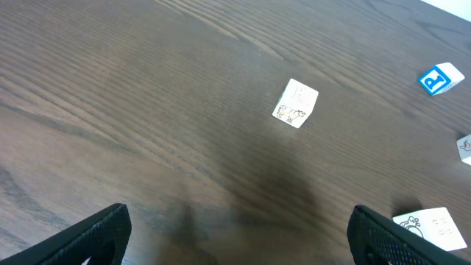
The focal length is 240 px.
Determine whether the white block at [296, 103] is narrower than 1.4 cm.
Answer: no
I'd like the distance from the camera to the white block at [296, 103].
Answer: Looks like 22 cm.
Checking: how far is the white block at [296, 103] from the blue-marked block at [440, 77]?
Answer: Just about 23 cm.
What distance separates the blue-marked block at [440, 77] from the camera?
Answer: 30 cm.
